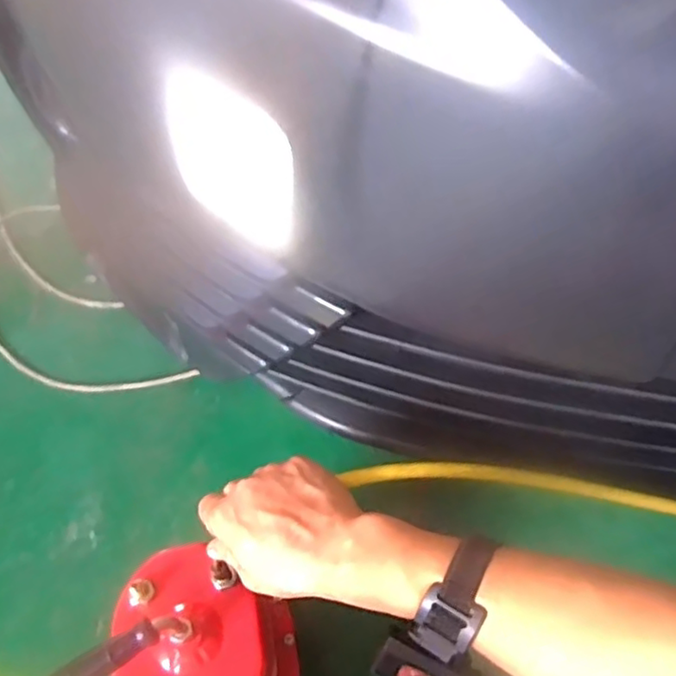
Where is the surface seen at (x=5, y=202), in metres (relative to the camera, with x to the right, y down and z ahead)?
(-0.512, -0.188, 1.120)

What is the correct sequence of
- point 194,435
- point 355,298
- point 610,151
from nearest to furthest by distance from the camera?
point 610,151
point 355,298
point 194,435

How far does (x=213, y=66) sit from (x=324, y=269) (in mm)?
130

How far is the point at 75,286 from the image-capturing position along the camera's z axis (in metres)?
1.05

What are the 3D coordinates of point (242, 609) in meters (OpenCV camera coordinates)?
(-0.081, 0.232, 0.524)

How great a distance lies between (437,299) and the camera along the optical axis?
0.44 meters

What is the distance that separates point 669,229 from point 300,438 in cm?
55.8

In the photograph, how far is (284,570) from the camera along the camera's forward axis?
1.302 ft

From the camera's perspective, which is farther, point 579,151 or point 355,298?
point 355,298

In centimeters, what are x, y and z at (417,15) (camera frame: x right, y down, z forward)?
(3.7, -13.7, 33.2)

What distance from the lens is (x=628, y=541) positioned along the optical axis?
2.405ft

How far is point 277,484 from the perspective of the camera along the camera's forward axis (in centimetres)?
42.6

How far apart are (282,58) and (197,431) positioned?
21.11 inches

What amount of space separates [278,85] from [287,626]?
1.464 feet

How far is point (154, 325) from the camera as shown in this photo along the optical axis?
0.70 meters

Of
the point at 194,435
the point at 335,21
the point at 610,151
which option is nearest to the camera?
the point at 610,151

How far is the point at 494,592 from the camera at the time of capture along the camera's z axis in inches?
13.83

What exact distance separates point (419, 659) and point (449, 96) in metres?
0.31

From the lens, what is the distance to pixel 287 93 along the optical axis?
397 millimetres

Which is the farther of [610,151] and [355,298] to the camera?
[355,298]

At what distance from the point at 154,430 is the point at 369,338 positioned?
0.44 meters

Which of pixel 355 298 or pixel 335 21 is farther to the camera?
pixel 355 298

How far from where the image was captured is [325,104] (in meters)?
0.39
